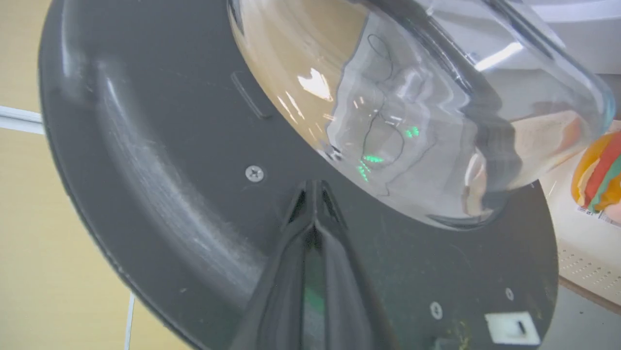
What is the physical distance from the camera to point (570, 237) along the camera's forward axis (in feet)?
1.346

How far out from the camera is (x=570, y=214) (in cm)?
41.7

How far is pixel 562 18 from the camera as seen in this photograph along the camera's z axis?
0.960ft

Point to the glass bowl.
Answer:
(412,122)
